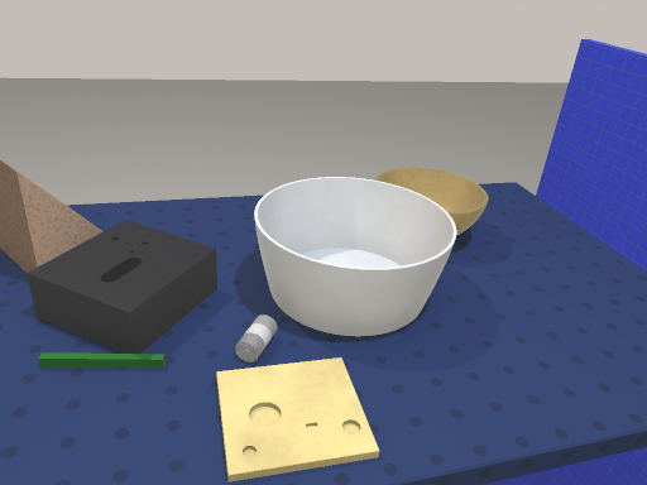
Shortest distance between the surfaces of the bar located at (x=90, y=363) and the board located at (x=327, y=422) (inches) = 2.2
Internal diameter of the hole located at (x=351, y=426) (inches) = 0.7
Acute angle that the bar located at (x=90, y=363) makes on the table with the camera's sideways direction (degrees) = 4
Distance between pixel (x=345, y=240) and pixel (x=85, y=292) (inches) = 14.1
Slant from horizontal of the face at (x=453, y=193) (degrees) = 64
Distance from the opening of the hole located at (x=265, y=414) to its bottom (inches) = 0.2
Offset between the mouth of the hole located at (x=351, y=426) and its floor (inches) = 0.2
